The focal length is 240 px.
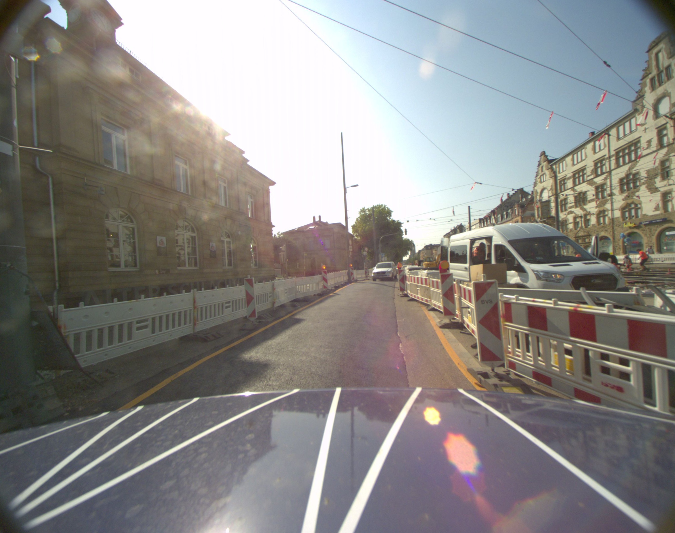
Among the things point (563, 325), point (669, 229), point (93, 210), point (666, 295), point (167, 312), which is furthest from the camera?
point (669, 229)

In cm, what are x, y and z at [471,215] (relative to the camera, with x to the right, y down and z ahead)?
(1752, -712, 3134)

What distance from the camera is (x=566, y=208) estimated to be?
1631 inches

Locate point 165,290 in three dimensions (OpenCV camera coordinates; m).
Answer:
(-8.48, 1.03, 11.61)

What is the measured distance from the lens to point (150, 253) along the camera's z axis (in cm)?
1140

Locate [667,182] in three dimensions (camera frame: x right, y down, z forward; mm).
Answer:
(35659, -9458, 25761)

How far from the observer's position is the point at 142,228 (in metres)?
11.1

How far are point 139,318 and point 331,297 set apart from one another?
8219mm

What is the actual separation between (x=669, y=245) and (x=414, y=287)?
3832 centimetres

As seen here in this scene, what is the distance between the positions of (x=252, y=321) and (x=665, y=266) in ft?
124

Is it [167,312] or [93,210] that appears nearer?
[167,312]

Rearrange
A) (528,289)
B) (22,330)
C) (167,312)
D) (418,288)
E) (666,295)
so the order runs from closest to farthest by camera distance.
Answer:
(22,330), (167,312), (528,289), (418,288), (666,295)

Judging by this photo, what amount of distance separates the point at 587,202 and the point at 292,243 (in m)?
49.2

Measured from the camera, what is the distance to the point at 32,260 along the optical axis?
26.5ft

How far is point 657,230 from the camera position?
2700cm

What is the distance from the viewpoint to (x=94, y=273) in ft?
30.1

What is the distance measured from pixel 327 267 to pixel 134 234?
40398mm

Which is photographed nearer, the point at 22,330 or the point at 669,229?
the point at 22,330

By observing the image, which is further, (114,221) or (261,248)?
(261,248)

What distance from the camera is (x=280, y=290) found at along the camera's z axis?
8999 mm

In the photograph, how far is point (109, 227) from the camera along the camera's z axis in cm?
1007

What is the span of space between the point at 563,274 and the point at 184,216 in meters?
16.4

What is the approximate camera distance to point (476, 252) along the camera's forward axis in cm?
1027
